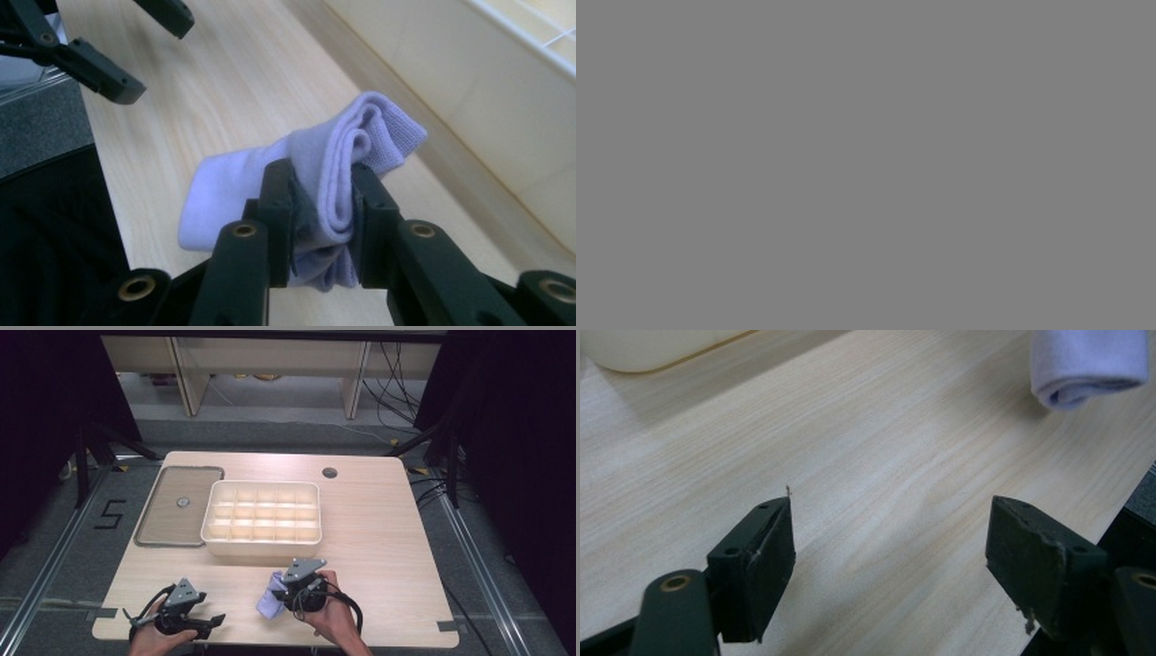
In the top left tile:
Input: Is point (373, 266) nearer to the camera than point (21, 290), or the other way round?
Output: point (373, 266)
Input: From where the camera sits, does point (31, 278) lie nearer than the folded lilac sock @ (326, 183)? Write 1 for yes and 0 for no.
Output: 0
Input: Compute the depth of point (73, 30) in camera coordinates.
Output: 24.4 centimeters
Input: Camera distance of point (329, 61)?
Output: 22.3 centimeters
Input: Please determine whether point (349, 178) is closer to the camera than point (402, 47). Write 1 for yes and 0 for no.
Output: 1
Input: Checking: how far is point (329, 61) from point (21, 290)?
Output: 29.7 centimeters
